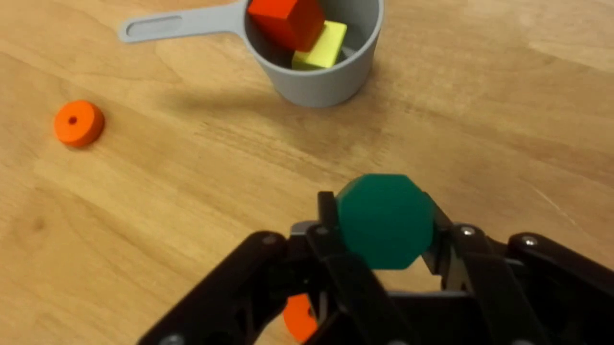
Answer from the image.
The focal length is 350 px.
Is it false or true that the orange block at (289,19) lies on the side of the green block at (384,207) opposite the left?

false

Would the measuring cup lead if the measuring cup and the green block at (384,207) got reeled in toward the camera together?

no

Camera's view: is rightward or leftward the way to push the orange block at (289,19) so it ends up touching the green block at (384,207)?

rightward

Cropping slivers off the image's upper edge, which object is lost sooner, the measuring cup or the orange block at (289,19)?

the orange block

